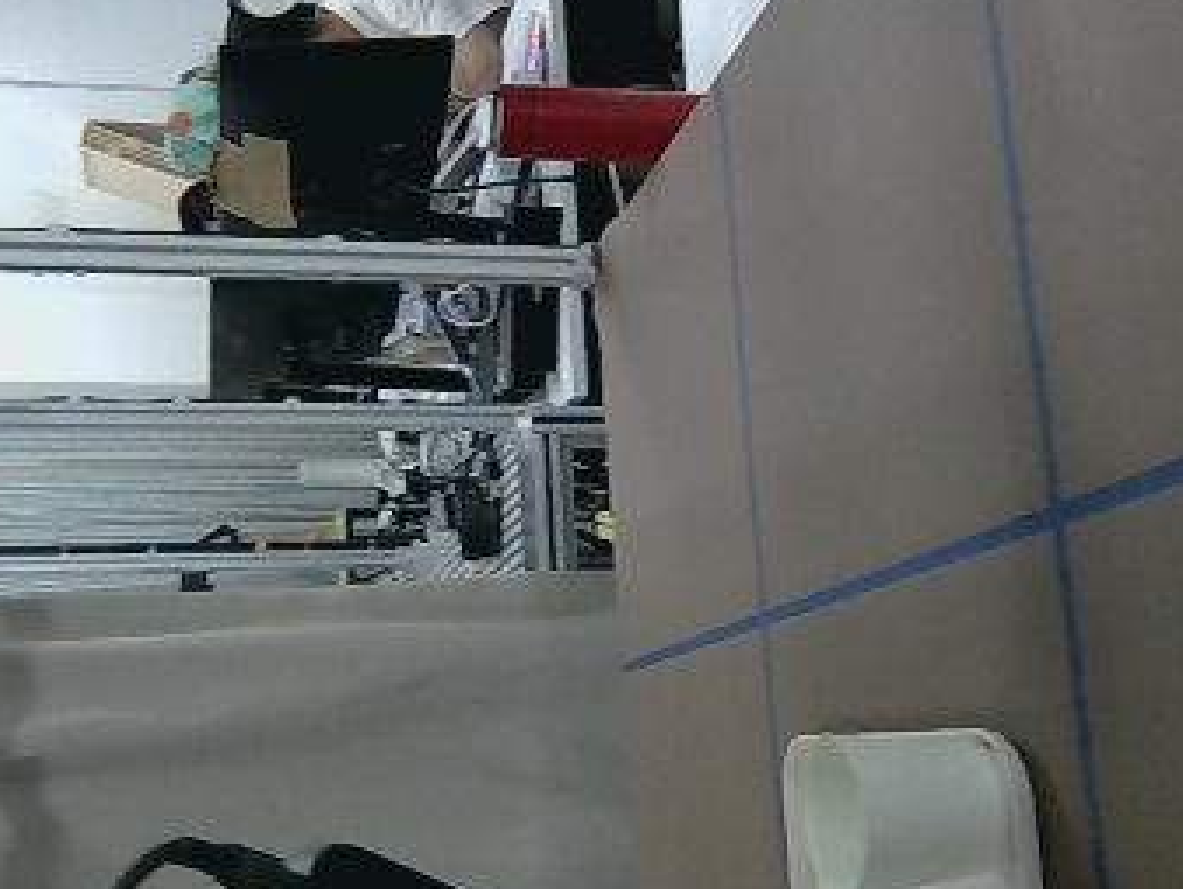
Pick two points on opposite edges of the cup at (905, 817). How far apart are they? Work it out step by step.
Actual size ≈ 7.2 cm
Opposite edges: (890, 732), (917, 884)
Size in the image = √((917 − 890)² + (884 − 732)²) = 154 px
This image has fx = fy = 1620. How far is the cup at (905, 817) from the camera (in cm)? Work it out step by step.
Depth = focal length × actual size ÷ size in the image = 1620 × 7.2 ÷ 154 = 75.7 cm
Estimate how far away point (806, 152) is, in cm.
101.7
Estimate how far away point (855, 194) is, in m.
0.942
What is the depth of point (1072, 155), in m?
0.705
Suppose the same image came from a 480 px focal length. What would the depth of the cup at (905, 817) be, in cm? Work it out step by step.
Depth = focal length × actual size ÷ size in the image = 480 × 7.2 ÷ 154 = 22.4 cm
